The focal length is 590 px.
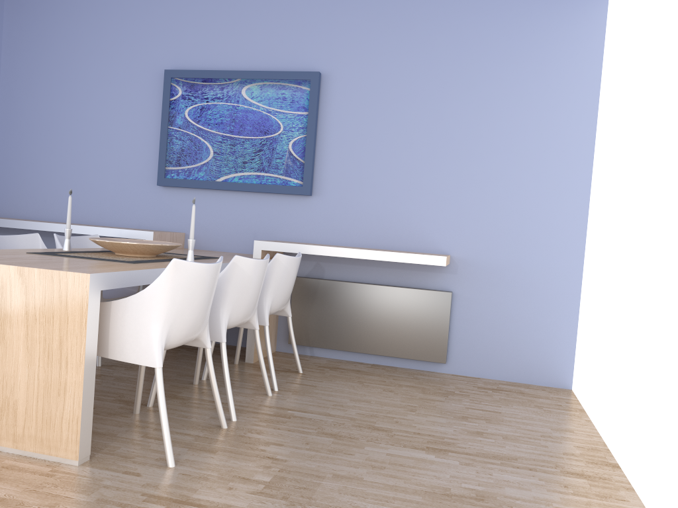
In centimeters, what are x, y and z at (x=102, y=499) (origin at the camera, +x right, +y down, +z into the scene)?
(-78, 81, 194)

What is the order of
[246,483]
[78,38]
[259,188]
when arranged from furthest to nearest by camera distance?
1. [78,38]
2. [259,188]
3. [246,483]

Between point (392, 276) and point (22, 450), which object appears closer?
point (22, 450)

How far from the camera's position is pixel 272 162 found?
4.37 metres

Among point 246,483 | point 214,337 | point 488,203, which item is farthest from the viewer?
point 488,203

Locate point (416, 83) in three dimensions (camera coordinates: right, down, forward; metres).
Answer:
(0.55, -1.21, 4.18)

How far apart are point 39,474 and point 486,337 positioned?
2.91m

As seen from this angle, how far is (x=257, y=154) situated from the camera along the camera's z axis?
4396mm

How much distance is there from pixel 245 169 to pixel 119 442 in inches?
96.5

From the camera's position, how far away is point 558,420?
324cm

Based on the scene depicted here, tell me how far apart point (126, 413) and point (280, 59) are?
111 inches

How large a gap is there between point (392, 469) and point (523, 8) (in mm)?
3197

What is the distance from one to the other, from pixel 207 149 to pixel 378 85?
1.38 metres

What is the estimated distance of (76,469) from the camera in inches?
84.7

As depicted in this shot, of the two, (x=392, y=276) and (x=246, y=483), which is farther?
(x=392, y=276)

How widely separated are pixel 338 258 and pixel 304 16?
5.97 ft

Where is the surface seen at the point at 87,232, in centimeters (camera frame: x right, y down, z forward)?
(-185, -16, 431)

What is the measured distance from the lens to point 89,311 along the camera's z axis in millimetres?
2162

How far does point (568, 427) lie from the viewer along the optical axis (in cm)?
312

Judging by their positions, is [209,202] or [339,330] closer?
[339,330]

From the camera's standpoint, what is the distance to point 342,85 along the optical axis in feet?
14.1

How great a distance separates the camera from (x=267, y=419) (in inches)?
113

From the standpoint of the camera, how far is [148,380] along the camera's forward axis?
3.40 meters
